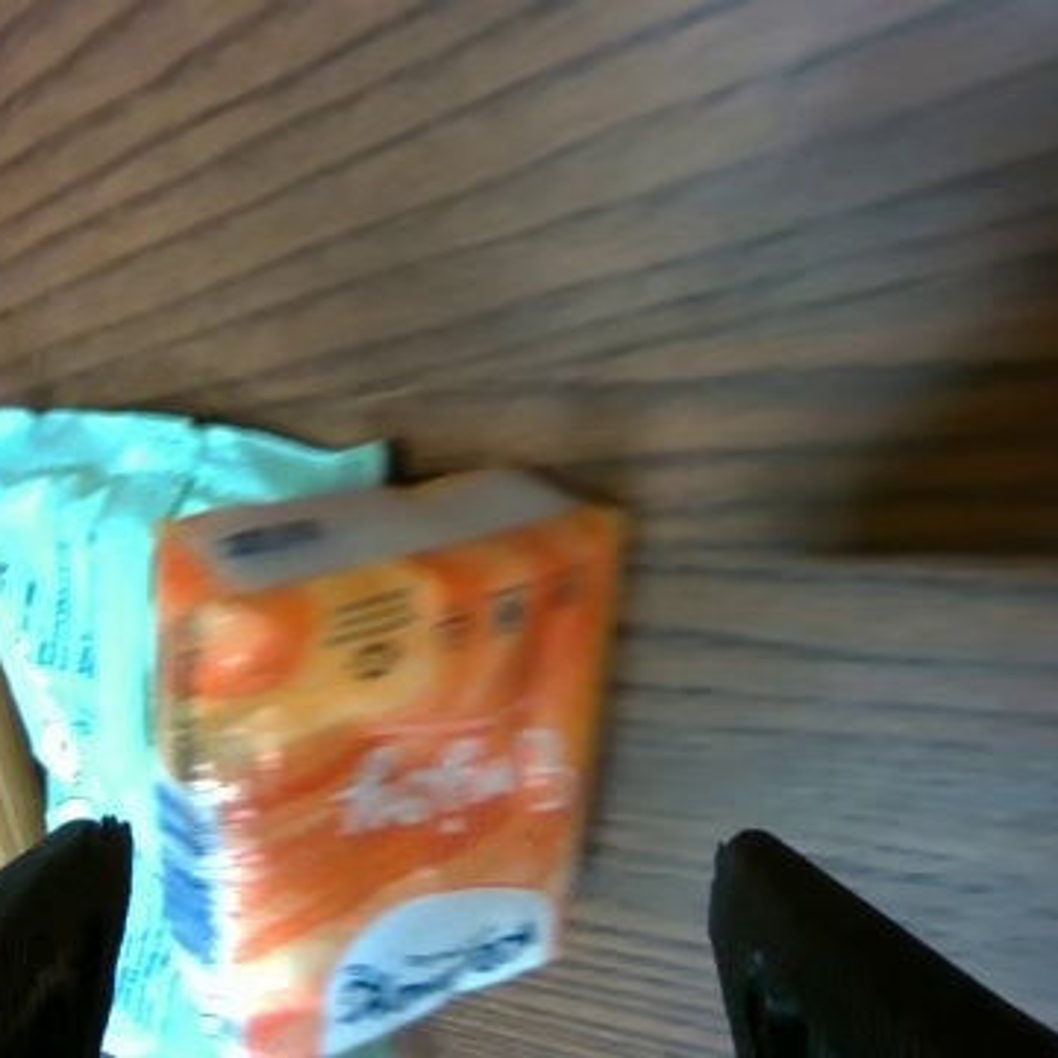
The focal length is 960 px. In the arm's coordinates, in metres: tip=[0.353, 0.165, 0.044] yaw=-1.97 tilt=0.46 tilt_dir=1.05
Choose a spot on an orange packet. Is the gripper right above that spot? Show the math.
Orange packet: pixel (386, 615)
Going straight down, the gripper lands at: (510, 747)
Error right in the picture ≈ -0.011 m
Error up in the picture ≈ 0.020 m
Picture right, in the arm's axes = (cos(yaw), sin(yaw)) = (cos(-1.97), sin(-1.97)) = (-0.389, -0.921)
Picture up, in the arm's axes = (-sin(yaw), cos(yaw)) = (0.921, -0.389)
Move = error right · picture right + error up · picture up = -0.011 · (-0.389, -0.921) + 0.020 · (0.921, -0.389) = (0.023, 0.002) m
New position = tip + move = (0.353, 0.165) + (0.023, 0.002) = (0.376, 0.167) m
Distance to move = √(0.023² + 0.002²) = 0.023 m
Lined up (within 0.02 m)? 0.023 ≥ 0.02, so no
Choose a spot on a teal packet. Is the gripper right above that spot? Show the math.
Teal packet: pixel (66, 480)
Going straight down, the gripper lands at: (510, 747)
Error right in the picture ≈ -0.079 m
Error up in the picture ≈ 0.019 m
Picture right, in the arm's axes = (cos(yaw), sin(yaw)) = (cos(-1.97), sin(-1.97)) = (-0.389, -0.921)
Picture up, in the arm's axes = (-sin(yaw), cos(yaw)) = (0.921, -0.389)
Move = error right · picture right + error up · picture up = -0.079 · (-0.389, -0.921) + 0.019 · (0.921, -0.389) = (0.048, 0.065) m
New position = tip + move = (0.353, 0.165) + (0.048, 0.065) = (0.401, 0.230) m
Distance to move = √(0.048² + 0.065²) = 0.081 m
Lined up (within 0.02 m)? 0.081 ≥ 0.02, so no
